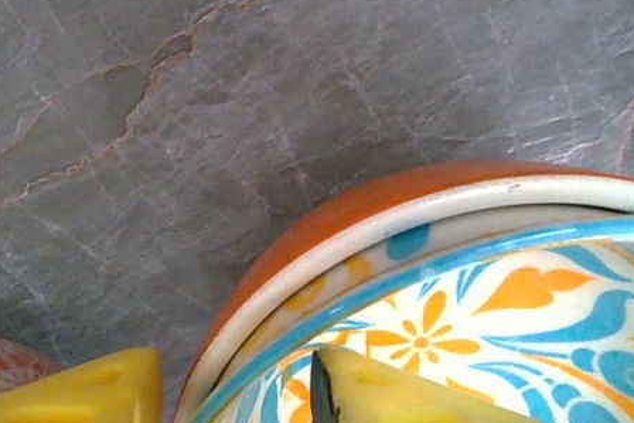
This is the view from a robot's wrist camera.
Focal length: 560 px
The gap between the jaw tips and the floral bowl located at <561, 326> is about 7.7 centimeters.
